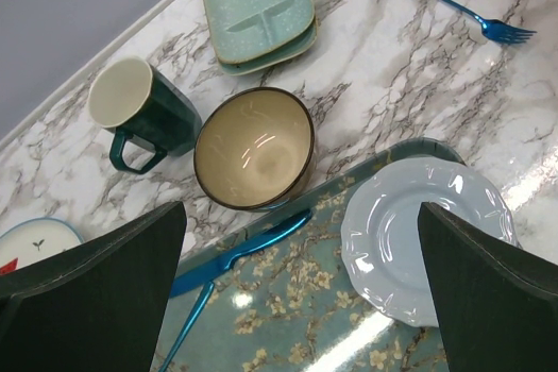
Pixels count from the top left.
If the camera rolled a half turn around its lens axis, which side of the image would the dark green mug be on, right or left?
right
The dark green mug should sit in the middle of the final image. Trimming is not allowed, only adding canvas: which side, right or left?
left
